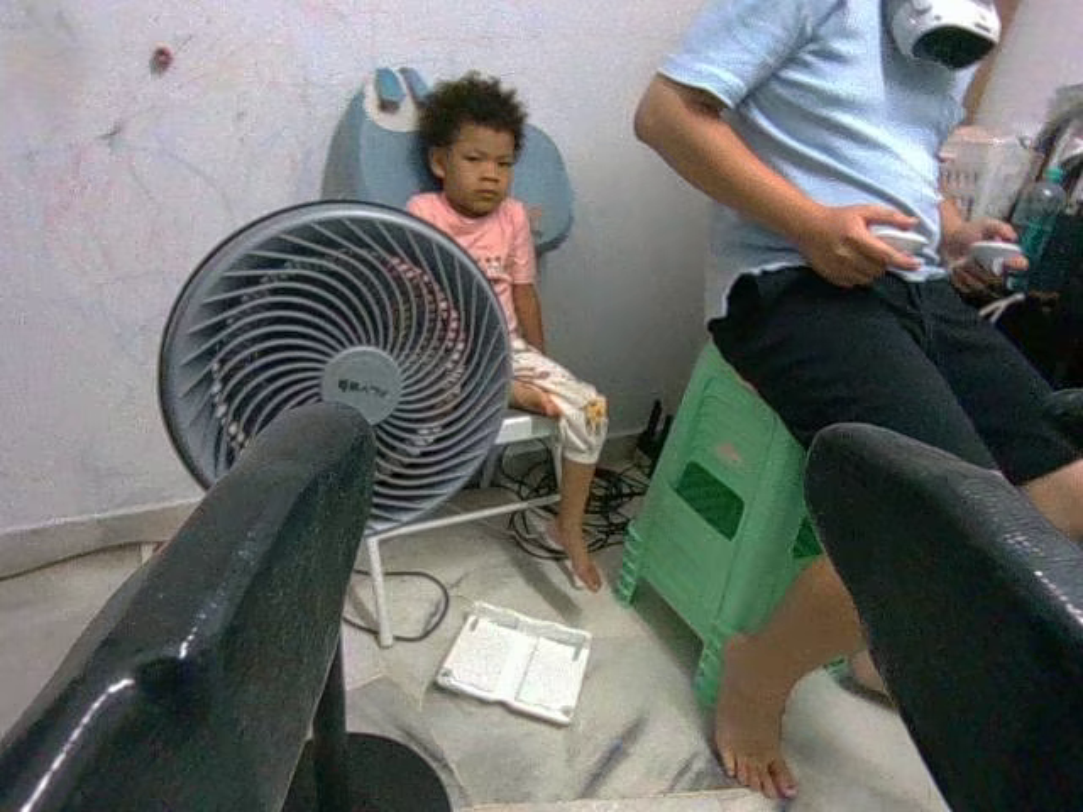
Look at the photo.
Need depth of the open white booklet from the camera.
roughly 1138 millimeters

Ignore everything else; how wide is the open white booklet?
roughly 224 millimeters

